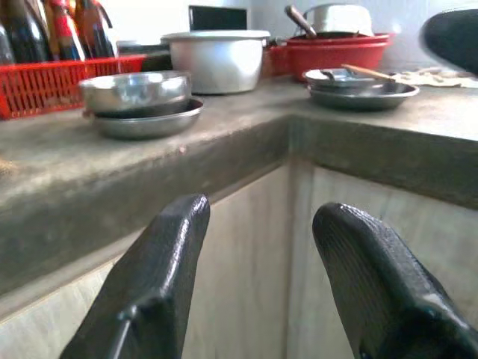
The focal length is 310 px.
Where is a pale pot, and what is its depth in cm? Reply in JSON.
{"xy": [216, 60], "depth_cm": 62.1}
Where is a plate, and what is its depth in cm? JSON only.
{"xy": [149, 127], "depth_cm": 37.6}
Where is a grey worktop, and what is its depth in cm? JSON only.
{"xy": [225, 131], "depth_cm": 40.7}
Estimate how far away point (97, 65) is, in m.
0.579
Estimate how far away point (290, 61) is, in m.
0.822
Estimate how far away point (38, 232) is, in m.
0.258
